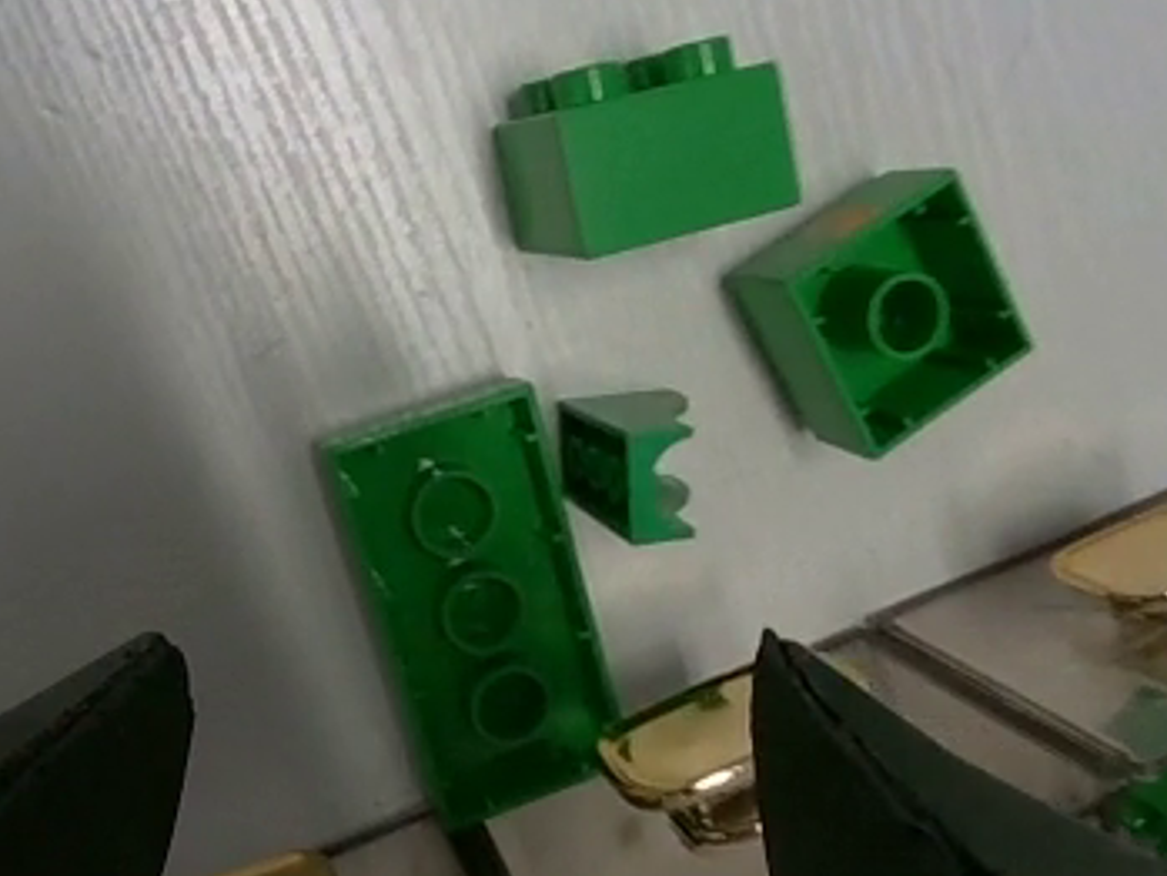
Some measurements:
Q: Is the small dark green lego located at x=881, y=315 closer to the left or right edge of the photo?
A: right
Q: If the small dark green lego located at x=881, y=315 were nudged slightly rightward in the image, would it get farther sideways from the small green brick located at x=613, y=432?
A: yes
